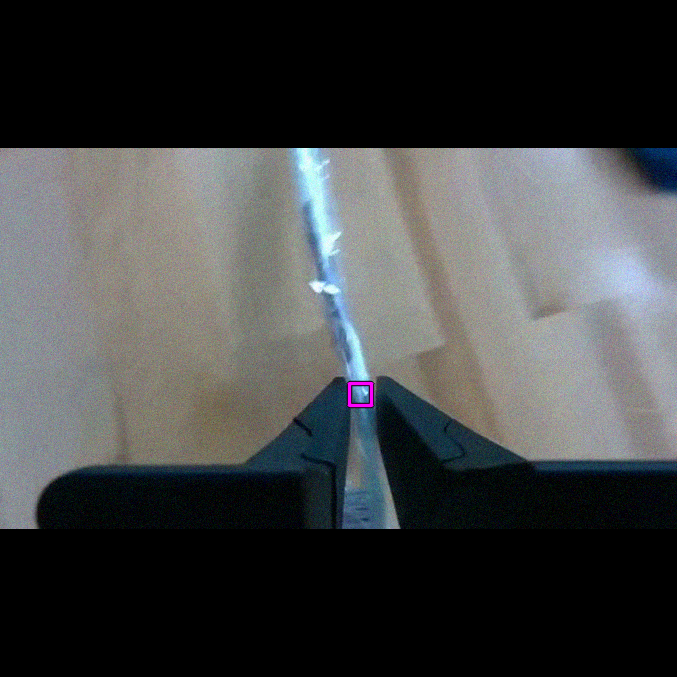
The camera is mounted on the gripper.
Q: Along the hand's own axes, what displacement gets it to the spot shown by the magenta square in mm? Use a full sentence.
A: For the jaws to reach the spot shown by the magenta square, they need to travel 2 mm left, 6 mm down and 10 mm forward.
